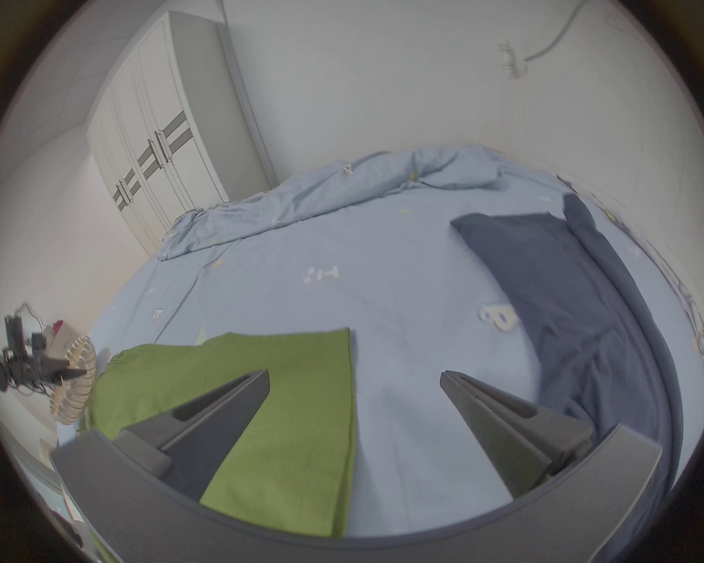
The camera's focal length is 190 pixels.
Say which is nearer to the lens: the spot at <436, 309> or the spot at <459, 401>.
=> the spot at <459, 401>
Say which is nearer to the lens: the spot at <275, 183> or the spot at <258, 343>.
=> the spot at <258, 343>
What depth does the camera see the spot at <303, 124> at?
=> ~41.8 inches
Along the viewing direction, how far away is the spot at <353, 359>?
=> ~6.4 inches
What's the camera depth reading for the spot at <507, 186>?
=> ~14.9 inches
